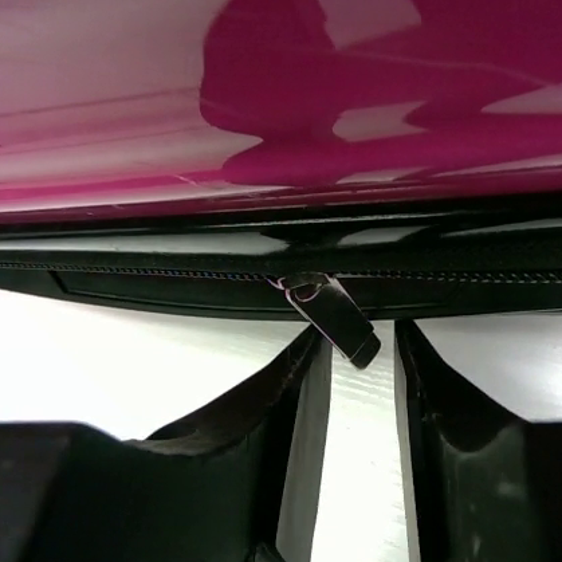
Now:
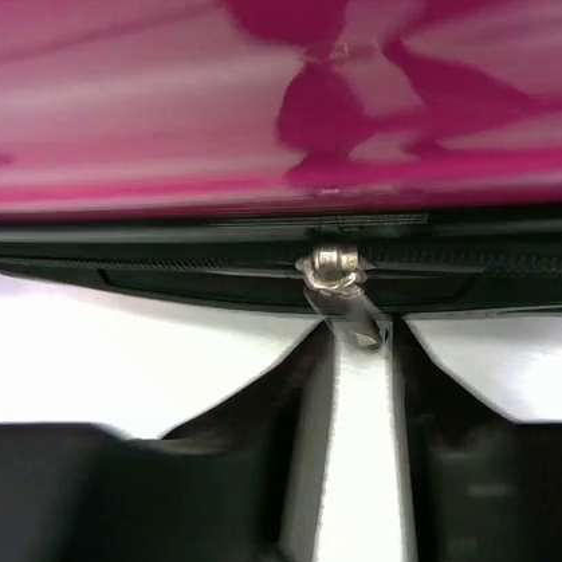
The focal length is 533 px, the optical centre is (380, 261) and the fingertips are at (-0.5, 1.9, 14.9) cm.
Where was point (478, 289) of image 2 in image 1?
[474, 291]
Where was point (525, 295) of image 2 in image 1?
[529, 298]
